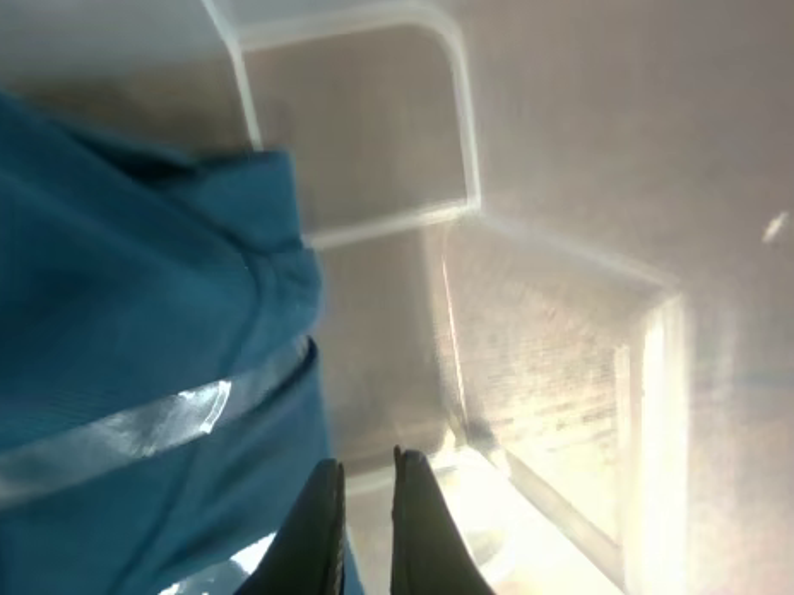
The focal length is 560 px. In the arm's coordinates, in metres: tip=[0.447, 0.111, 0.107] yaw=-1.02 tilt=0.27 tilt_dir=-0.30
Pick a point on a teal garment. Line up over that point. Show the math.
Teal garment: at (60, 270)
Spot straight below the gripper: (289, 315)
Gap right in the picture ≈ -0.069 m
Gap up in the picture ≈ 0.020 m
Picture right, in the arm's axes = (cos(yaw), sin(yaw)) = (cos(-1.02), sin(-1.02)) = (0.523, -0.852)
Picture up, in the arm's axes = (-sin(yaw), cos(yaw)) = (0.852, 0.523)
Move = gap right × picture right + gap up × picture up = -0.069 × (0.523, -0.852) + 0.020 × (0.852, 0.523) = (-0.019, 0.069) m
Goal = tip + move = (0.447, 0.111) + (-0.019, 0.069) = (0.428, 0.180) m
Length of the move = √((-0.019)² + 0.069²) = 0.072 m
Already lined up (within 0.02 m)? 0.072 ≥ 0.02, so no
